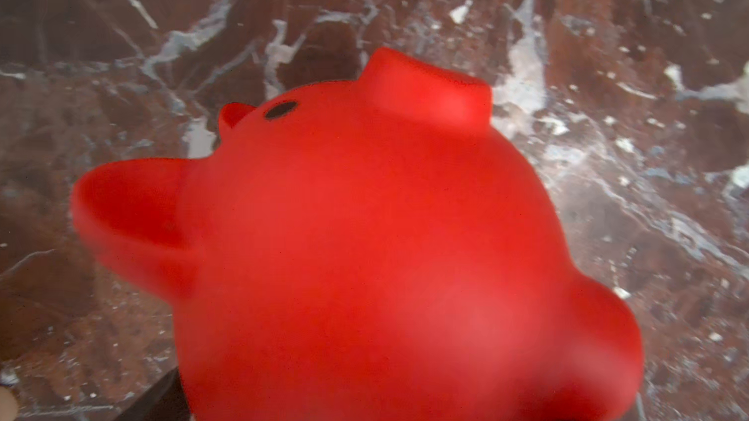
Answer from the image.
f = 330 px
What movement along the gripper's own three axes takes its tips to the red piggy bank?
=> right: 0.5 centimetres, up: 5.5 centimetres and back: 1.8 centimetres
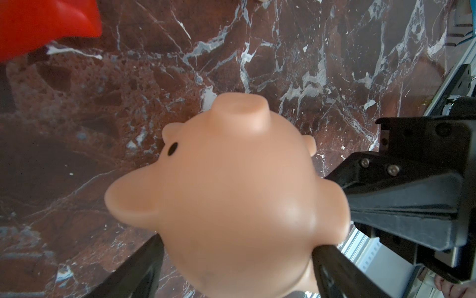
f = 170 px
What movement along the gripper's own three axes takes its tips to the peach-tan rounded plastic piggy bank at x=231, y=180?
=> left: 0.2 centimetres, up: 4.8 centimetres and back: 0.9 centimetres
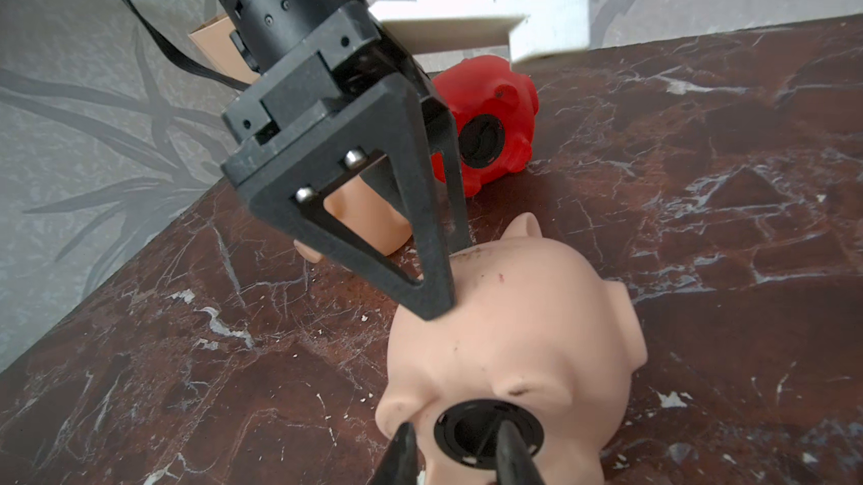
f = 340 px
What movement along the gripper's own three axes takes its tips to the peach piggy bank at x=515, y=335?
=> right: 2.1 centimetres, up: 0.5 centimetres and forward: 3.3 centimetres
